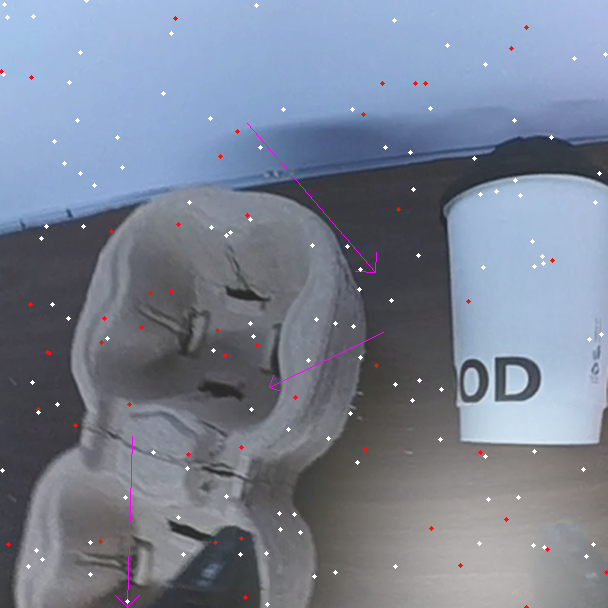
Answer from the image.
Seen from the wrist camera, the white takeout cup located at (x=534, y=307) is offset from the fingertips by 5 centimeters to the right.
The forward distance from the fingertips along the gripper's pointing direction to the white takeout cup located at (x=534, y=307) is 11 centimeters.
